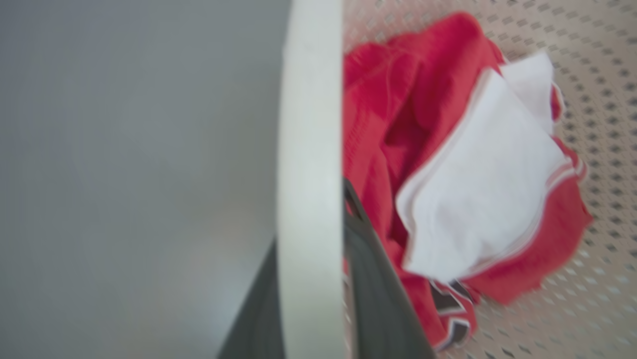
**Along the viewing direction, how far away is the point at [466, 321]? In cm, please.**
11.9 centimeters

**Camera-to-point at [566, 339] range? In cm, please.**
13.6 centimeters

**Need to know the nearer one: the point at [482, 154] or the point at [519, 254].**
The point at [482, 154]

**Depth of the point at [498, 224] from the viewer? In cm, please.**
13.7 centimeters

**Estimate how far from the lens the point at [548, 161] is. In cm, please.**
14.9 centimeters

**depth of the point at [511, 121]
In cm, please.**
13.0 centimeters

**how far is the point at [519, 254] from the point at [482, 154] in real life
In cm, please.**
7.9 centimeters

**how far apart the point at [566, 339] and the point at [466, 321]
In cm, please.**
8.3 centimeters

